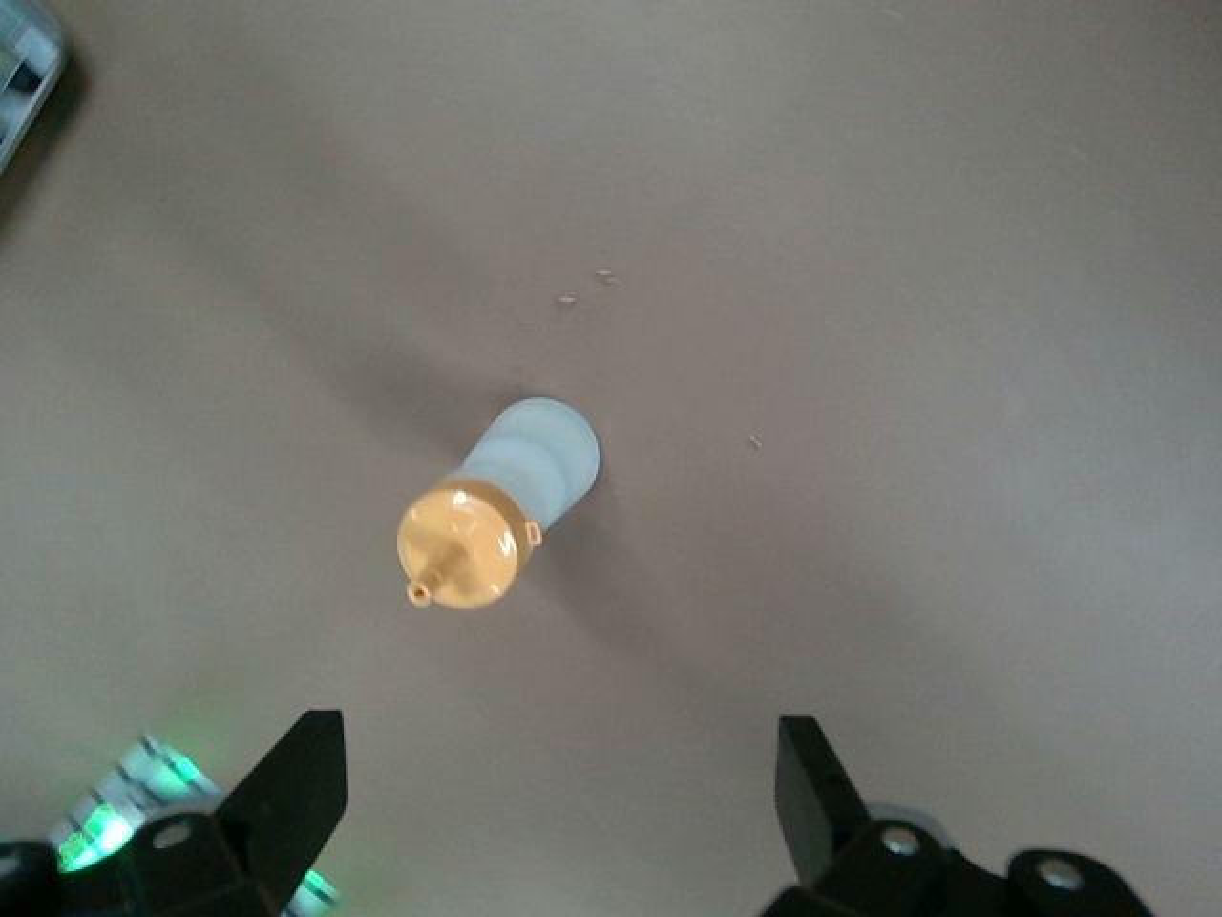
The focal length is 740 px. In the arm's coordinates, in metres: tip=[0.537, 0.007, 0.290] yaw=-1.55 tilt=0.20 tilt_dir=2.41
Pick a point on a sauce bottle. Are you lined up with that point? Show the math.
Sauce bottle: at (503, 503)
Spot straight below the gripper: (660, 434)
Error right in the picture ~ -0.053 m
Error up in the picture ~ 0.005 m, after correcting for the viewing angle (in raw pixels, the point is below the landing spot)
Picture right, in the arm's axes = (cos(yaw), sin(yaw)) = (cos(-1.55), sin(-1.55)) = (0.021, -1.000)
Picture up, in the arm's axes = (-sin(yaw), cos(yaw)) = (1.000, 0.021)
Move = error right * picture right + error up * picture up = -0.053 * (0.021, -1.000) + 0.005 * (1.000, 0.021) = (0.004, 0.053) m
Goal = tip + move = (0.537, 0.007) + (0.004, 0.053) = (0.541, 0.060) m
Distance to move = sqrt(0.004**2 + 0.053**2) = 0.053 m
Lined up (within 0.02 m)? 0.053 >= 0.02, so no
